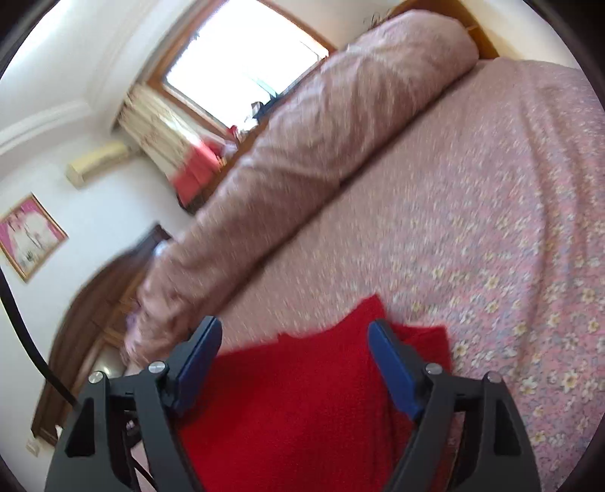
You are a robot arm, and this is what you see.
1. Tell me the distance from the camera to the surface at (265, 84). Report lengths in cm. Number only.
194.4
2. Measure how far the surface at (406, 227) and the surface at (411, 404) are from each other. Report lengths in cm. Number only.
19.0
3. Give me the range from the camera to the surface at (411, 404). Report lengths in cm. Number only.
6.0
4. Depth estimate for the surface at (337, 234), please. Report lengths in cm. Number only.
31.4
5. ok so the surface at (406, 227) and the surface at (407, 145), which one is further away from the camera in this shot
surface at (407, 145)
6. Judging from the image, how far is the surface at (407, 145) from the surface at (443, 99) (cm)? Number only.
14.5
